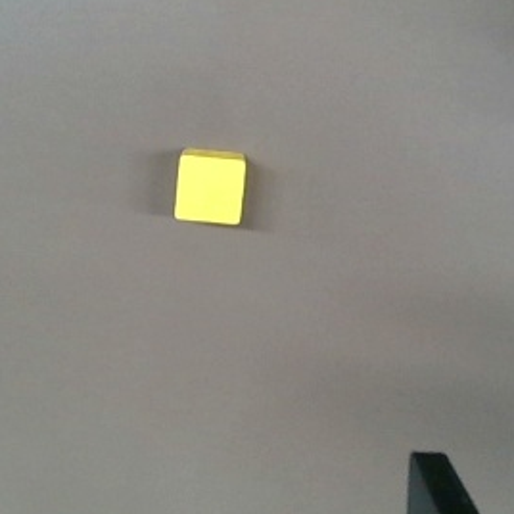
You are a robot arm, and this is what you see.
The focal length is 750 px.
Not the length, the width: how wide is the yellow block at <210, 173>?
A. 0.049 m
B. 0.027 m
A.
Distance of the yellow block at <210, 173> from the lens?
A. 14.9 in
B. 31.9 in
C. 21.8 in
C.
